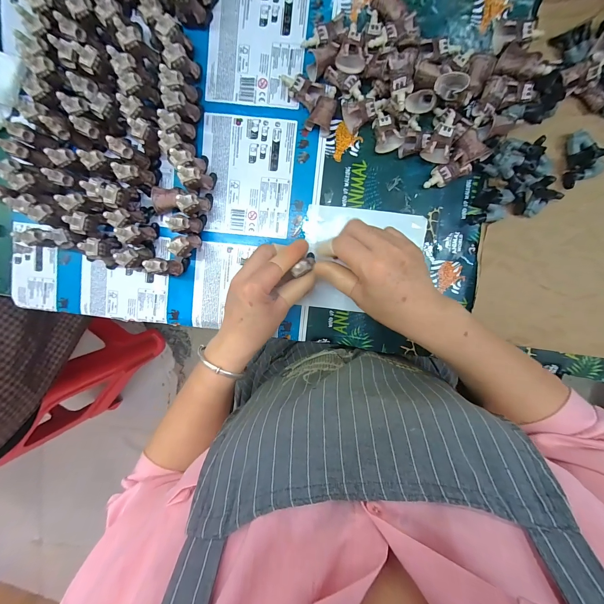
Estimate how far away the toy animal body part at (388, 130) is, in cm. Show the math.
Edges: (381, 112), (381, 154)
Real size: about 4.7 cm
Size in pixels = 154 - 112 = 42 px
Focal length: about 280 px
Depth = focal length * real size / size in pixels = 280 * 4.7 / 42 = 31.3 cm
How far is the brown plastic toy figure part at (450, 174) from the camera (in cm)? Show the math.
Edges: (423, 187), (471, 163)
Real size: about 6.1 cm
Size in pixels = sqrt((471 - 423)^2 + (187 - 163)^2) = 54 px
Depth = focal length * real size / size in pixels = 280 * 6.1 / 54 = 31.6 cm
